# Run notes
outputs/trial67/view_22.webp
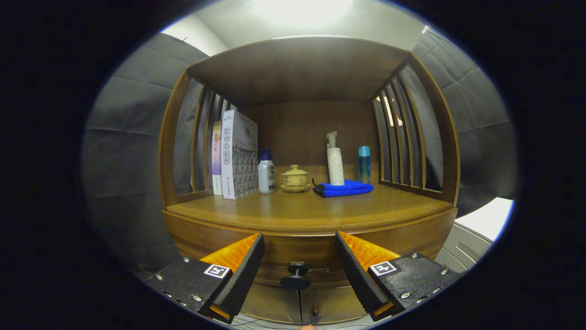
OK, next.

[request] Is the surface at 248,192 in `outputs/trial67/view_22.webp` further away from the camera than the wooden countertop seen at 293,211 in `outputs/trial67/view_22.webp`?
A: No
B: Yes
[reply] B
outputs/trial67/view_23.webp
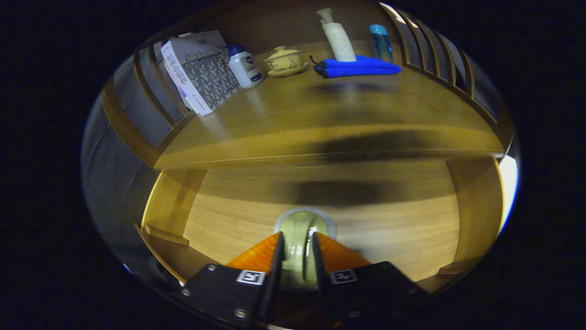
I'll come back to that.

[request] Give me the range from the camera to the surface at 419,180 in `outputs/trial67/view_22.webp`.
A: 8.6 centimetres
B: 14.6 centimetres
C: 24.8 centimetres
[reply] C
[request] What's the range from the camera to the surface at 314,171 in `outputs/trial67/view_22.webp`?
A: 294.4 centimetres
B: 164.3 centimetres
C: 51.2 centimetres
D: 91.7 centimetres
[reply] C
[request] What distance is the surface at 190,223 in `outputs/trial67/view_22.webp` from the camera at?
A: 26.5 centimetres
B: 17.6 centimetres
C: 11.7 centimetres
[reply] B
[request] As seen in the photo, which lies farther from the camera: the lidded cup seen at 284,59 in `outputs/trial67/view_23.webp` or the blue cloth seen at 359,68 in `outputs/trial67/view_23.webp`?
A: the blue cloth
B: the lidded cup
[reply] B
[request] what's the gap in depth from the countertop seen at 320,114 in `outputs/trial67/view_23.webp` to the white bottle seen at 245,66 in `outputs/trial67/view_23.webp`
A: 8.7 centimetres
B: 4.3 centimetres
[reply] A
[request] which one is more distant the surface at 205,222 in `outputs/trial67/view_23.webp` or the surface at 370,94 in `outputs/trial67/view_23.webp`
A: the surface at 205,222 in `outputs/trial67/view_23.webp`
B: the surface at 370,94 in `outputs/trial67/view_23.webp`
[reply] A
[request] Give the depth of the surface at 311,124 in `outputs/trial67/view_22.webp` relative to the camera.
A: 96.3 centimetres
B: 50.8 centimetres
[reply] B
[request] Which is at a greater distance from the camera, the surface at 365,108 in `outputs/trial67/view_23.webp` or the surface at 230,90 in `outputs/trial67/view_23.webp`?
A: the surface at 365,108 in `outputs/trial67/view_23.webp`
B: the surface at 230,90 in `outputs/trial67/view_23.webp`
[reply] B
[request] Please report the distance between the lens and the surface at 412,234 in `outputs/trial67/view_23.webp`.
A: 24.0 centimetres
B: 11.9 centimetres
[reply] B
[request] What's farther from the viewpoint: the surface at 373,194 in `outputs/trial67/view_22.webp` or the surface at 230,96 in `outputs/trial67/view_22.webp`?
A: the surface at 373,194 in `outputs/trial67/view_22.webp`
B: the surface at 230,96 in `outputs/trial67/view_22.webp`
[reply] B
